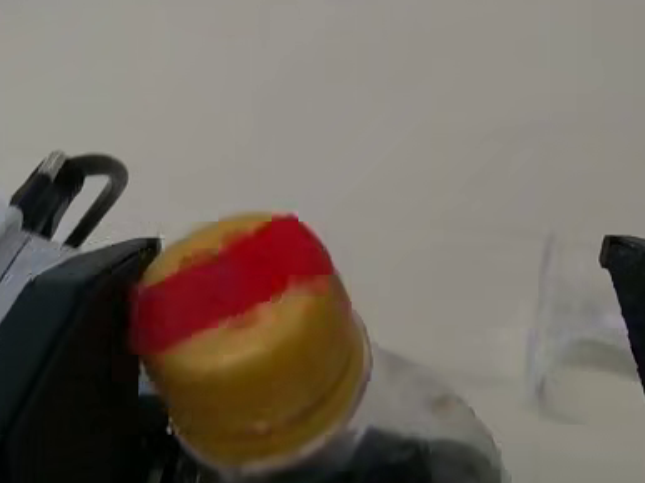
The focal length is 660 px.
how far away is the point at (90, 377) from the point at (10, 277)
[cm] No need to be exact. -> ~5cm
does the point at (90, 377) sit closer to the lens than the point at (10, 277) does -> yes
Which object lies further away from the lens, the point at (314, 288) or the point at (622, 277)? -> the point at (622, 277)
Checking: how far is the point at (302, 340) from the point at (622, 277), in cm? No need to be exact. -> ~5cm
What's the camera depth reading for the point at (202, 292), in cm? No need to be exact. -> ~8cm
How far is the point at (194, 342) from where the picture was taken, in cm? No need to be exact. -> ~7cm
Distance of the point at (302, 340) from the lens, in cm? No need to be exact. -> ~7cm
